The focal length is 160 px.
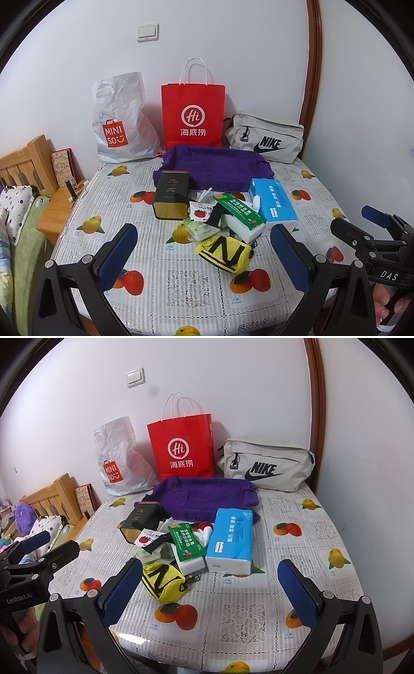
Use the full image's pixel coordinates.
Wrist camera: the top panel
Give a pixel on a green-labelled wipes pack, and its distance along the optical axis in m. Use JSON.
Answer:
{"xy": [241, 212], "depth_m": 0.325}

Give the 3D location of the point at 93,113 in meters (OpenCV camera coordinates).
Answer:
(-0.375, -0.224, 0.409)

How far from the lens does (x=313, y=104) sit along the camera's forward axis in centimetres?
62.5

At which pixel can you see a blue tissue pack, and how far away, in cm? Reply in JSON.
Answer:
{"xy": [273, 203], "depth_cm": 34.9}

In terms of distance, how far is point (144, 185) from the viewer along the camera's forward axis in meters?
0.463

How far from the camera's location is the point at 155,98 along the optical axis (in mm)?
591

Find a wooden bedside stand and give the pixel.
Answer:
(61, 206)

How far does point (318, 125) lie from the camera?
0.638 metres

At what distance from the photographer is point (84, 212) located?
1.145 feet

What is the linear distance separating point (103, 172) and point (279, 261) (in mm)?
611

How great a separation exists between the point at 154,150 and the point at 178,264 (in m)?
0.432

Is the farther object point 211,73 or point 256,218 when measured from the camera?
point 211,73

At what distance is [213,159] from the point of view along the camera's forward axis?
1.963ft

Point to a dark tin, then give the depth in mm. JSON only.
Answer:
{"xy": [172, 199], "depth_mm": 340}

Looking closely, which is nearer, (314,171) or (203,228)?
(203,228)

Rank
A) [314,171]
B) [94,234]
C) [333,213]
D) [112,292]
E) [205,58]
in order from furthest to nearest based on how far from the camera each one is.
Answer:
[314,171] > [205,58] > [333,213] > [94,234] > [112,292]

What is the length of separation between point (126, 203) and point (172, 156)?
0.230 metres

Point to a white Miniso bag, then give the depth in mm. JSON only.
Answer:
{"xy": [120, 121], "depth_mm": 434}

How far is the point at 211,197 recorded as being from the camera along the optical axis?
441 mm

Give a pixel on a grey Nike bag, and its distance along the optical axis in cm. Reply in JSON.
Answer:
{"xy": [265, 141], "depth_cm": 59.0}

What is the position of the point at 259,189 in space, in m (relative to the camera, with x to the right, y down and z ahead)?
(0.143, 0.026, 0.392)

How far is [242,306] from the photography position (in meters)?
0.210

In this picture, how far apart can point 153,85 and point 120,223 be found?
54.5 centimetres
